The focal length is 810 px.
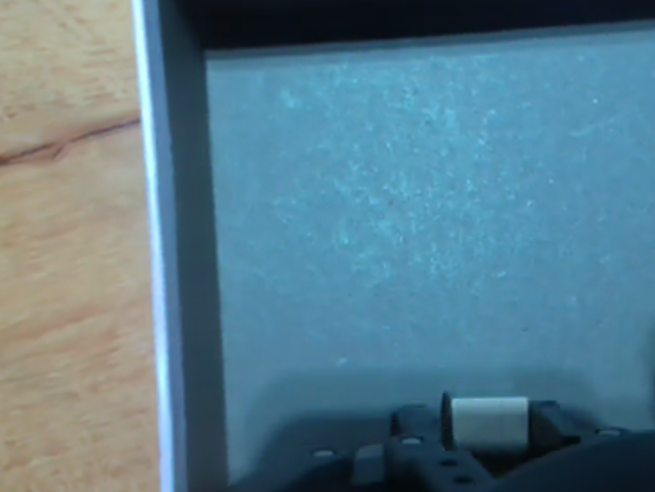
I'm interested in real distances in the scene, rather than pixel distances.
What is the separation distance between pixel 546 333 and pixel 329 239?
68mm

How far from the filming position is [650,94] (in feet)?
0.782

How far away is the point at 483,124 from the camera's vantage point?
0.237 meters

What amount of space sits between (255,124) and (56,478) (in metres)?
0.118

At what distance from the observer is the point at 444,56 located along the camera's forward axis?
0.783 feet

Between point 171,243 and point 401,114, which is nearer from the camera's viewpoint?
point 171,243

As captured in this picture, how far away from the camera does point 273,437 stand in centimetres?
23.0

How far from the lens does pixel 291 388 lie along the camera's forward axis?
9.09 inches

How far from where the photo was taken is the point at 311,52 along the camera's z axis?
23.8 centimetres

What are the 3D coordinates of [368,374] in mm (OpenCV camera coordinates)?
(12, 37, 232)

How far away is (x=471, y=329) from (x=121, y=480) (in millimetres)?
110

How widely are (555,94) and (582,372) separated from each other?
81 mm

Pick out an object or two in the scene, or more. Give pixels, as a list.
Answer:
- small pale cube (483,421)

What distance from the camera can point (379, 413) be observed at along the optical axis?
0.231 meters

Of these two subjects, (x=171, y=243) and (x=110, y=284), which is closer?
(x=171, y=243)

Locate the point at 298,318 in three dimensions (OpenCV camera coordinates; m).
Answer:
(-0.008, 0.021, 0.233)

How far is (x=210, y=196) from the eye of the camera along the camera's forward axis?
23.0 centimetres
